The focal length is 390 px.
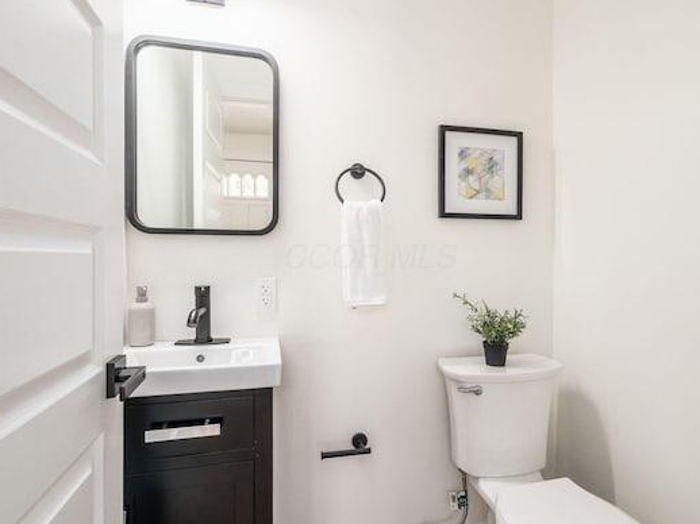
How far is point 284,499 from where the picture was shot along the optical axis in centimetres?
147

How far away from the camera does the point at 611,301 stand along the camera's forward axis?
55.7 inches

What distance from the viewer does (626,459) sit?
135cm

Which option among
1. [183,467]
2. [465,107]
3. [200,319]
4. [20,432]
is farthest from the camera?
[465,107]

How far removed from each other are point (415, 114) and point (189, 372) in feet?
4.08

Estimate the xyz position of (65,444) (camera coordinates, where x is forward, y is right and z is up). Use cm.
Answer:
(60, -41, -27)

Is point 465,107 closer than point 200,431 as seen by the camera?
No

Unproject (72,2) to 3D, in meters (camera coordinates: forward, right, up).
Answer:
(0.61, -0.42, 0.40)

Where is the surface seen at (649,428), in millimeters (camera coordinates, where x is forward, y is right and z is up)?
(1266, 1010, -561)

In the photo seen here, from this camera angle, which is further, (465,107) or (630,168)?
(465,107)

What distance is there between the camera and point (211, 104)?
1430 millimetres

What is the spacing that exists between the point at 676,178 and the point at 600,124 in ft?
1.29

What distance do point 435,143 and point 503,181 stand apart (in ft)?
1.13

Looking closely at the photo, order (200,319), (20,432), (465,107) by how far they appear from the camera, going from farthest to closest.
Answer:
(465,107)
(200,319)
(20,432)

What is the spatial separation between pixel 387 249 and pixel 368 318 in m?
0.29

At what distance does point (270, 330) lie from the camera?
1.48 metres

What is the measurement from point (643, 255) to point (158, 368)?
5.25 feet

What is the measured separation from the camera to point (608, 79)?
1.41 metres

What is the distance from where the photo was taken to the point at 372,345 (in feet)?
5.09

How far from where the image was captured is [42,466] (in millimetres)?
534

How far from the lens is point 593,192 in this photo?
149 centimetres

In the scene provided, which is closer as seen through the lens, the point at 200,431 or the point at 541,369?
the point at 200,431

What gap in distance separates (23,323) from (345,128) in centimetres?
124
